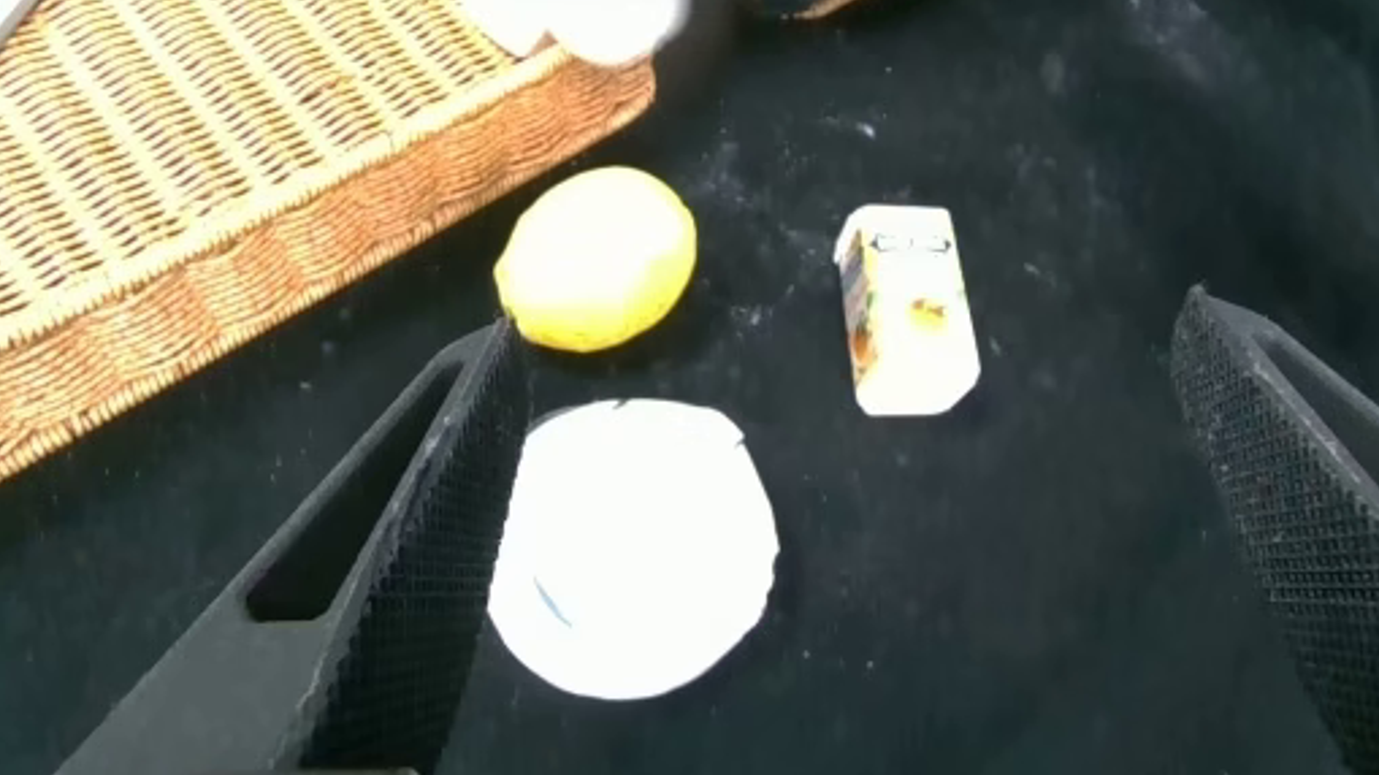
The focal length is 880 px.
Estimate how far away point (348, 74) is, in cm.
38.1
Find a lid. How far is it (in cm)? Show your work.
Pixel: (629, 546)
Edge pixels: (609, 698), (668, 401)
Apparent span = √((668 − 609)² + (698 − 401)²) = 303 px
True span ≈ 10.5 cm
Depth = focal length × true span / apparent span = 880 × 10.5 / 303 = 30.5 cm
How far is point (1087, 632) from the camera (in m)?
0.350
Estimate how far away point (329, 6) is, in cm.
39.3
